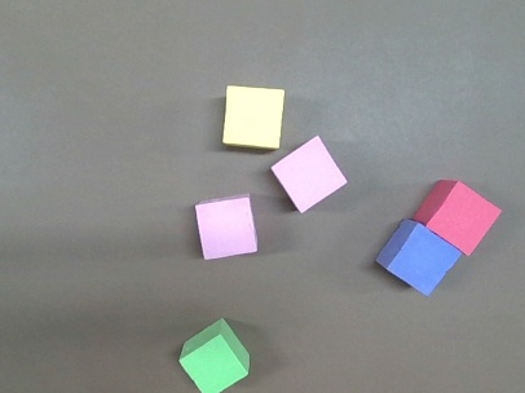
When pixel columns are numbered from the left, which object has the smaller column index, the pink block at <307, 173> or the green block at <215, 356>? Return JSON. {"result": "the green block"}
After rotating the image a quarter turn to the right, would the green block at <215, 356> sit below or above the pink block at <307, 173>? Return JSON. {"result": "above"}
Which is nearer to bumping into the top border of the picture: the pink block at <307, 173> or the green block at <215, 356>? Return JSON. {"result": "the pink block"}
